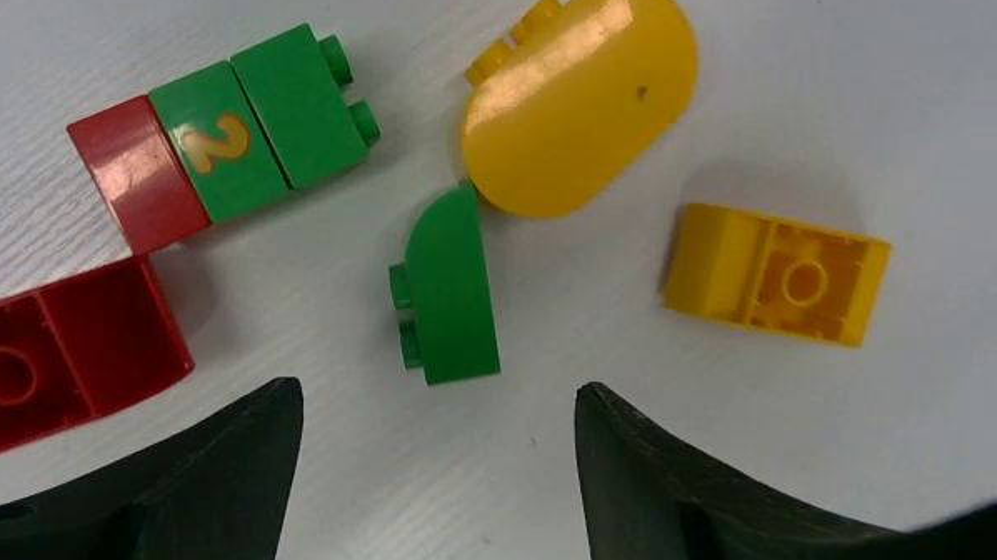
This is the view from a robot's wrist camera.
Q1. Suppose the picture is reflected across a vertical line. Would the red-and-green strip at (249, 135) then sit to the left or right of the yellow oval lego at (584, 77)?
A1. right

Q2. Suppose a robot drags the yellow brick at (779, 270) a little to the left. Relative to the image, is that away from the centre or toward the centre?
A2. toward the centre

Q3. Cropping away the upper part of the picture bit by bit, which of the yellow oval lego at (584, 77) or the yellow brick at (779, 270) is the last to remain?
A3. the yellow brick

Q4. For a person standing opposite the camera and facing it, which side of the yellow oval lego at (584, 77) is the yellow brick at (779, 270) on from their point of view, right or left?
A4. left

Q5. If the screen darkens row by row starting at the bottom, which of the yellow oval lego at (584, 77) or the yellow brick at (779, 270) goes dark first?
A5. the yellow brick

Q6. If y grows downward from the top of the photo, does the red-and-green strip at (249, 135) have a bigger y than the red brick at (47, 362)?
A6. no

